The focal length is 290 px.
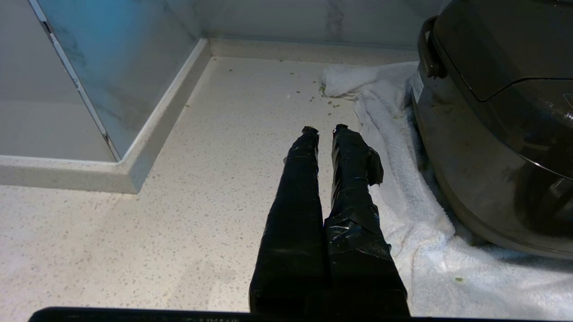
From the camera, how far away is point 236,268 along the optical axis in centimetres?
31.5

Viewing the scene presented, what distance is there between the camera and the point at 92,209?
361 mm

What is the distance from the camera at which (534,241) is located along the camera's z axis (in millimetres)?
269

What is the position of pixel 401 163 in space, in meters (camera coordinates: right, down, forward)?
(0.160, -0.003, 0.406)

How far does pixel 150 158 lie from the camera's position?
1.327 ft

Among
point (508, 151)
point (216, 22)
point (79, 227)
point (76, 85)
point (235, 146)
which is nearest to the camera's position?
point (508, 151)

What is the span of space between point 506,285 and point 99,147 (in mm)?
467

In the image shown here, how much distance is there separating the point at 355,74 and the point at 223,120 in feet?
0.846

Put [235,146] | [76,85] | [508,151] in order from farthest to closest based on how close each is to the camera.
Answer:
[235,146], [76,85], [508,151]

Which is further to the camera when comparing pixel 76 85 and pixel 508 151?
pixel 76 85

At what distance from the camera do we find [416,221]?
1.115 ft

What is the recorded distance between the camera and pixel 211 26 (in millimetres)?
626

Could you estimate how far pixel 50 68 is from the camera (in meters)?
0.274

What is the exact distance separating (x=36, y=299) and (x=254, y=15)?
1.872 ft

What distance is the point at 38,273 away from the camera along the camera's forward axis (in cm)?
30.8

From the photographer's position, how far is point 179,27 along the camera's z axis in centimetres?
50.5

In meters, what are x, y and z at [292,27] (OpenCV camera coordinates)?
(0.014, -0.291, 0.618)

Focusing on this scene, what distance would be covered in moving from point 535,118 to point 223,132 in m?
0.380

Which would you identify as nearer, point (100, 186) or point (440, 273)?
point (440, 273)

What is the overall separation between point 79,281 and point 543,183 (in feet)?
1.430

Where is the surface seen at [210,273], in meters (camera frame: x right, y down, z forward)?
(-0.079, 0.114, 0.311)

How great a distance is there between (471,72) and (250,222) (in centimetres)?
28.7

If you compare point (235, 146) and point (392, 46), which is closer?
point (235, 146)
